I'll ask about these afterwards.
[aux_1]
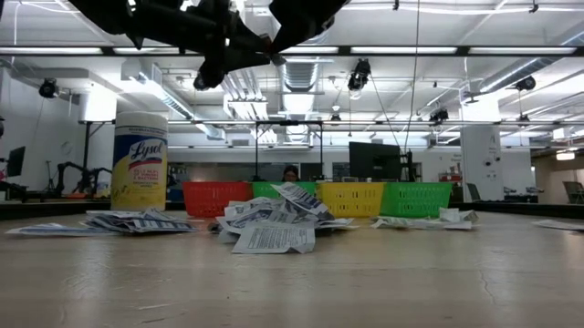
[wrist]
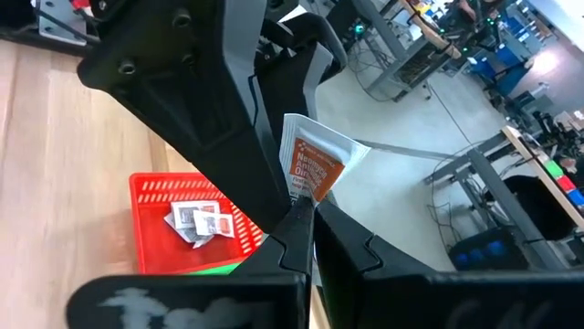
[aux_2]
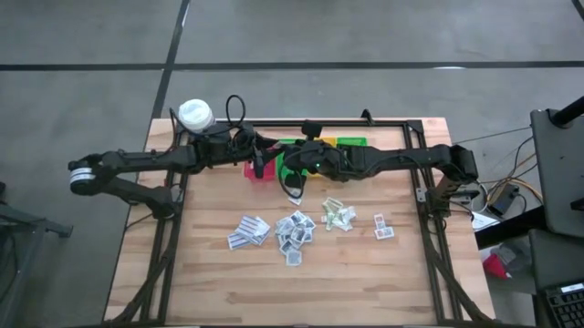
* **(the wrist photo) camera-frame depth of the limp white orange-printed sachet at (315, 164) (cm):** 11
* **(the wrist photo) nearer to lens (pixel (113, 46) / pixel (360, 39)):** pixel (113, 46)
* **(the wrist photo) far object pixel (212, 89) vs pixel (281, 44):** pixel (281, 44)
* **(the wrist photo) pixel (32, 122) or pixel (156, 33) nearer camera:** pixel (156, 33)
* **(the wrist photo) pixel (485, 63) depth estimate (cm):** 519
